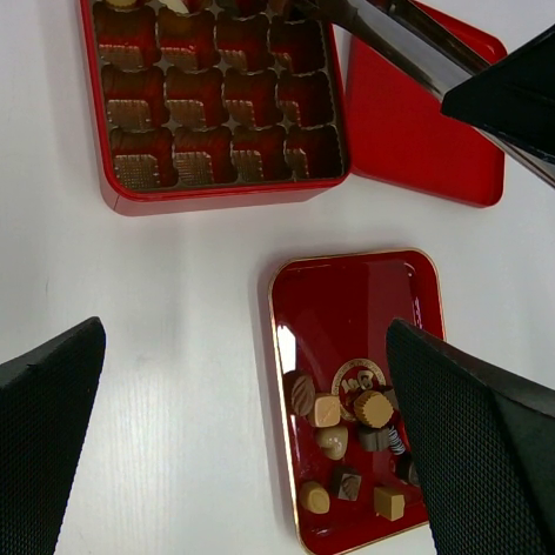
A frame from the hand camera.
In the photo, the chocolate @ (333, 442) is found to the right of the gripper.
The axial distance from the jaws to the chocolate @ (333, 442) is 5 centimeters.
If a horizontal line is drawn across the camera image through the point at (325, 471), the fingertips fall above it.
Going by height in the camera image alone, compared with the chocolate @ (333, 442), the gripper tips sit higher.
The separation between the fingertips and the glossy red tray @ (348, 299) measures 27 centimeters.
